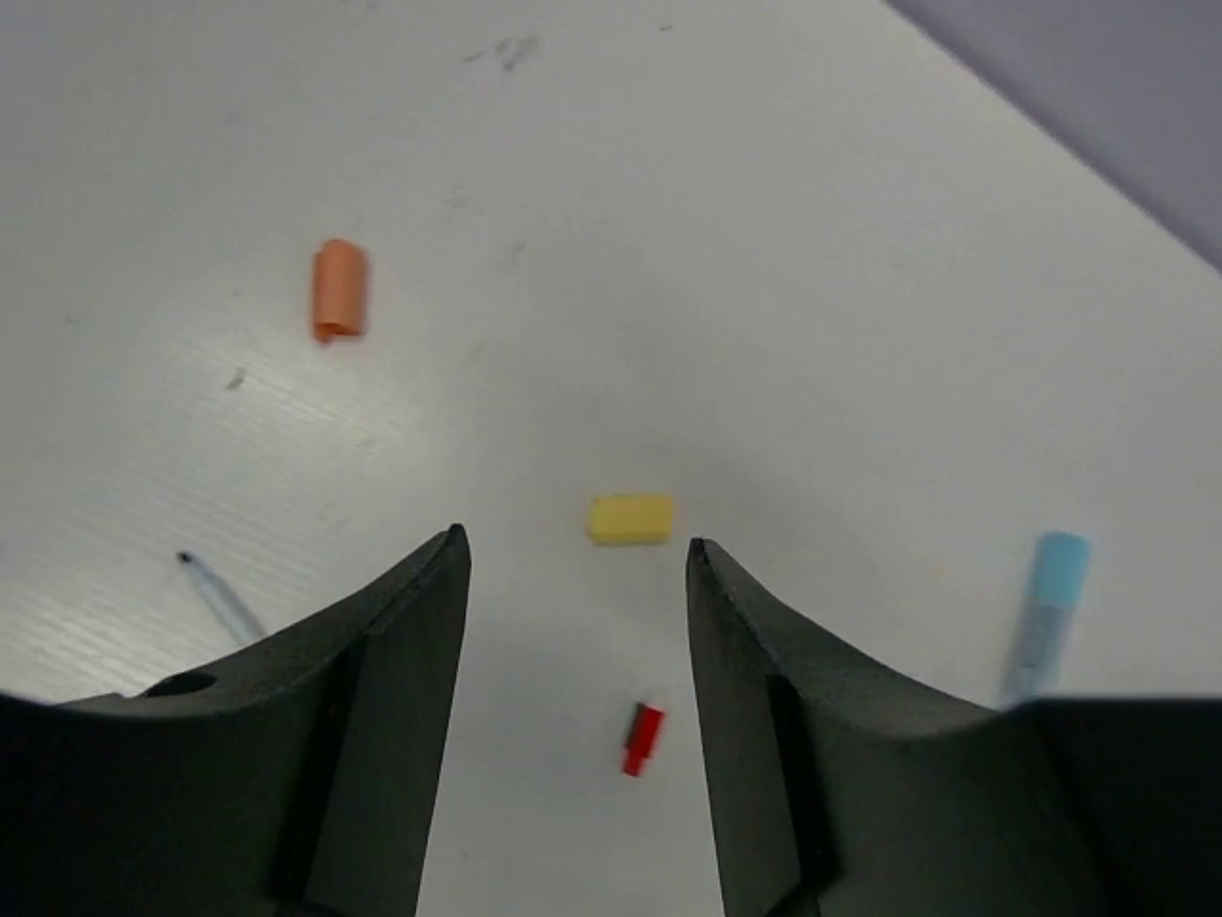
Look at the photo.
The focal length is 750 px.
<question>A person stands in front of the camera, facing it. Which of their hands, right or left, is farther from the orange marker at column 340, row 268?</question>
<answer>Left.</answer>
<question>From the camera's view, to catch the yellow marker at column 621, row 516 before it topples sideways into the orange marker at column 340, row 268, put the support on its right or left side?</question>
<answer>Left.</answer>
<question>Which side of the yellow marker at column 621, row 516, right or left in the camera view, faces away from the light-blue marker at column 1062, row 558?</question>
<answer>Left.</answer>
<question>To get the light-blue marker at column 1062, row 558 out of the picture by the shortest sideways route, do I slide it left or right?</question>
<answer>Right.</answer>
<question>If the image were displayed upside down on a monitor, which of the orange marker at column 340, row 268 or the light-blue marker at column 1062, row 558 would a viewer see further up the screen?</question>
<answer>The light-blue marker.</answer>
